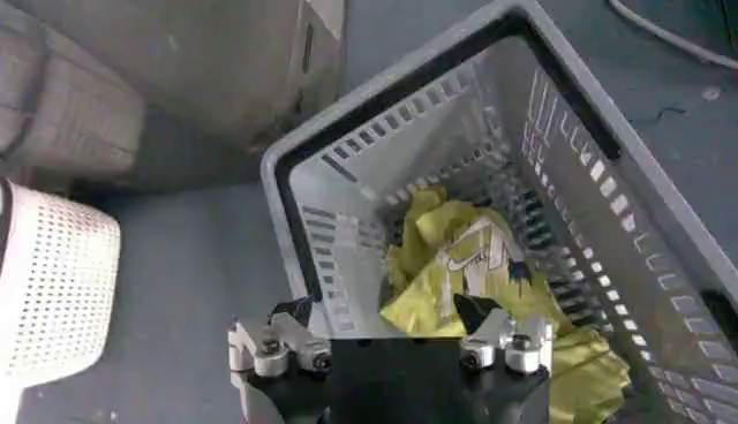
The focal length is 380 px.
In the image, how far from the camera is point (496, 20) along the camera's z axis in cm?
34.2

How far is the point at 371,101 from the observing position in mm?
384

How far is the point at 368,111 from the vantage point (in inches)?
15.40

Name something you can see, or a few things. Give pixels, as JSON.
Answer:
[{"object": "basket", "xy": [646, 196]}]

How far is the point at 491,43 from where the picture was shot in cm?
35.3

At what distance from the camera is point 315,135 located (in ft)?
1.303

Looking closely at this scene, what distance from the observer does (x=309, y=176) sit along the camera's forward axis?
1.427 ft

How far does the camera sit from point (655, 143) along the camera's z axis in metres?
0.481
